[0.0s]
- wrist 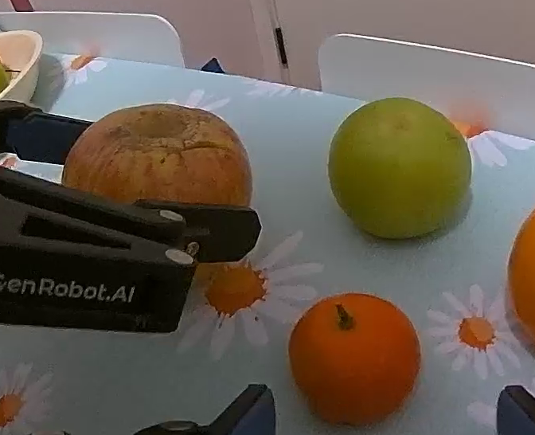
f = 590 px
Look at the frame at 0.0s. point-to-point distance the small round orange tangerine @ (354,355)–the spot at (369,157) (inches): 2.9
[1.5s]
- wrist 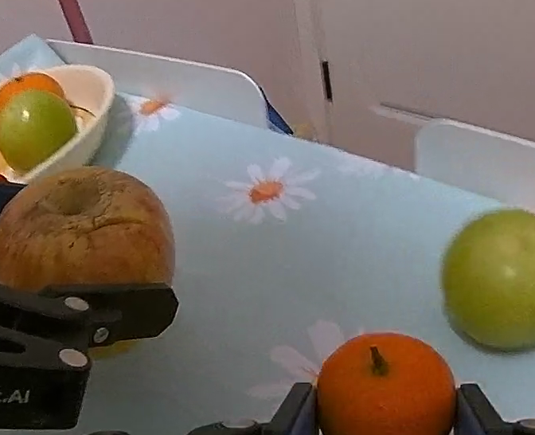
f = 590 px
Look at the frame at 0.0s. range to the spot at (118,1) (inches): 45.1
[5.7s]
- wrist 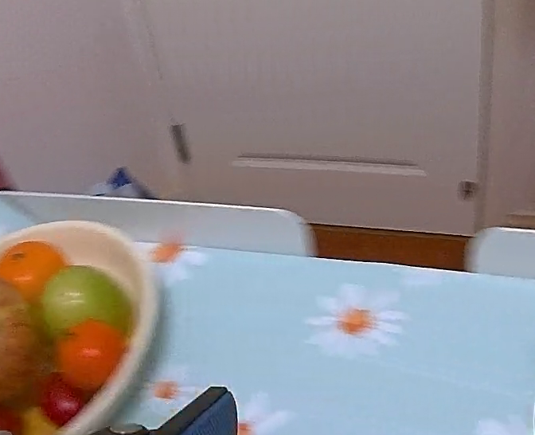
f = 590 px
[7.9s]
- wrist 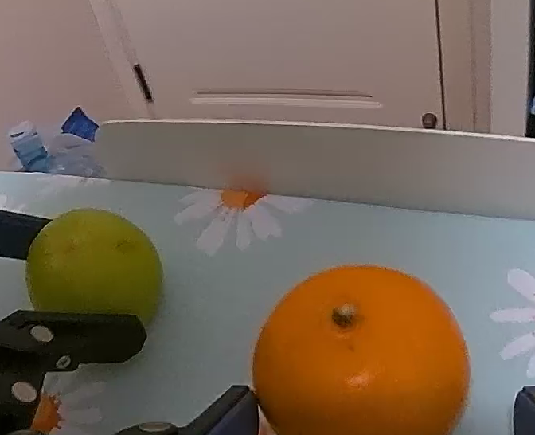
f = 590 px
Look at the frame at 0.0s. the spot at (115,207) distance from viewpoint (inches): 5.7
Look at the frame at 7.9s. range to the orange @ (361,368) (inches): 5.4
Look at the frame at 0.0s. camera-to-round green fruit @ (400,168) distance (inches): 7.6
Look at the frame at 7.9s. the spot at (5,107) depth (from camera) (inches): 46.6
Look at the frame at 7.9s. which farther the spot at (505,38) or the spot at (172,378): spot at (505,38)
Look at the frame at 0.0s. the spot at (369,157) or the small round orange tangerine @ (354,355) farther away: spot at (369,157)
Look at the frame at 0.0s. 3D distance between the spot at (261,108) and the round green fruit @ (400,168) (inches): 5.1
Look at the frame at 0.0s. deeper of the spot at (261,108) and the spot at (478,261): spot at (261,108)
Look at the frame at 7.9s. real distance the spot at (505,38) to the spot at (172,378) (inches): 7.8
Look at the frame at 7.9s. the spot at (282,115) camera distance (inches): 54.9
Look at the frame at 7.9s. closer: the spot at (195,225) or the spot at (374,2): spot at (195,225)
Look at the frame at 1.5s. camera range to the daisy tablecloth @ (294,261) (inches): 10.5
